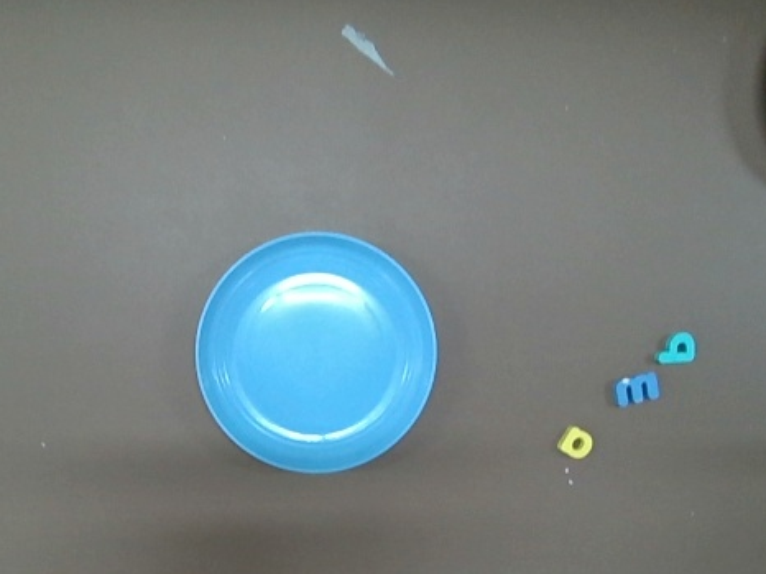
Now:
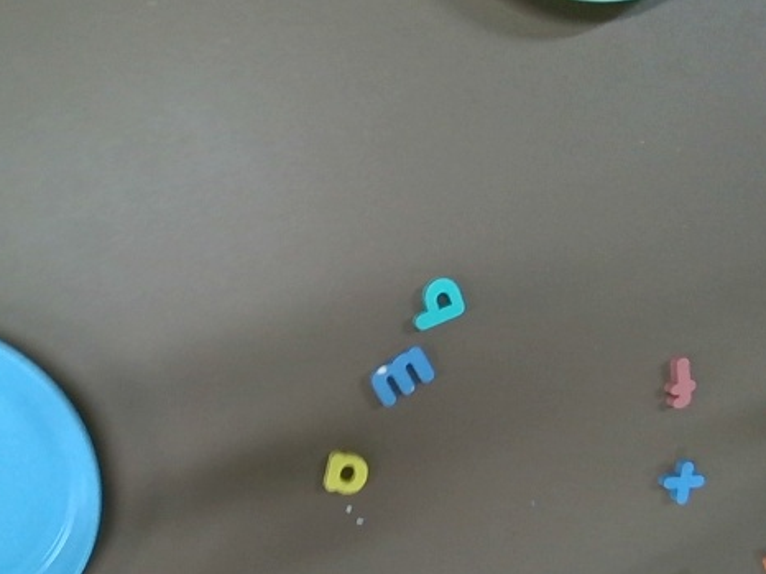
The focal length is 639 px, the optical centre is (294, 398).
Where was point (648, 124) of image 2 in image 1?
out of view
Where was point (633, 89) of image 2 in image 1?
out of view
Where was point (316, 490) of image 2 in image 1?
[551, 448]
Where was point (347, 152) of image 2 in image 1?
[652, 232]
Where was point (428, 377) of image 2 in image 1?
[654, 396]
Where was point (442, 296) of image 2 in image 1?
[682, 345]
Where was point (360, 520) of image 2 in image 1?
[571, 481]
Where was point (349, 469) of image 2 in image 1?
[579, 441]
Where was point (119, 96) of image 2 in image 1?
[526, 154]
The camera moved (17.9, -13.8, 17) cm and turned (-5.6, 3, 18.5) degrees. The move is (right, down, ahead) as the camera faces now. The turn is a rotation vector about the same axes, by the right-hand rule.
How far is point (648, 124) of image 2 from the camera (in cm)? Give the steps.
Same point in image 1: out of view, so can't triangulate
Estimated depth ≈ 38.1 cm
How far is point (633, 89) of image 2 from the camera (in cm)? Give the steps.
Same point in image 1: out of view, so can't triangulate
Estimated depth ≈ 37.5 cm
